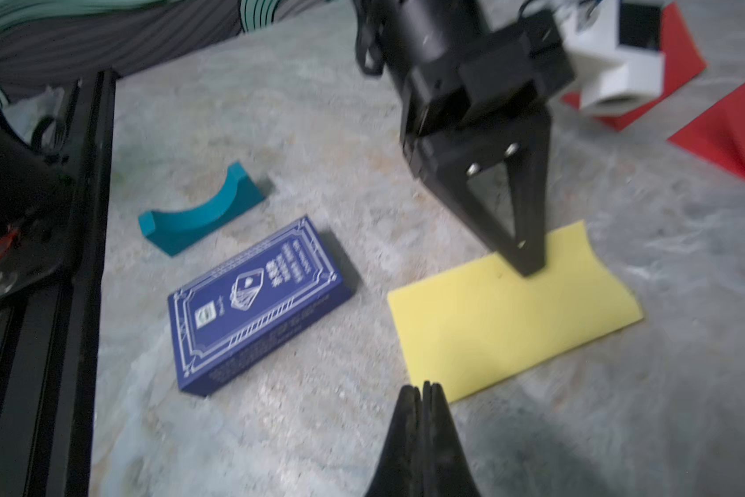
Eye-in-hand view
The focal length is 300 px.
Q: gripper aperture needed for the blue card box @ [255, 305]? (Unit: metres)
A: 0.061
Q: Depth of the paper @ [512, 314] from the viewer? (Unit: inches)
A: 6.2
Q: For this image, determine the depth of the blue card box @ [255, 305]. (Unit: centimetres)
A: 16.3
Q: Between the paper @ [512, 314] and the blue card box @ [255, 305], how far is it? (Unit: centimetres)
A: 13.9
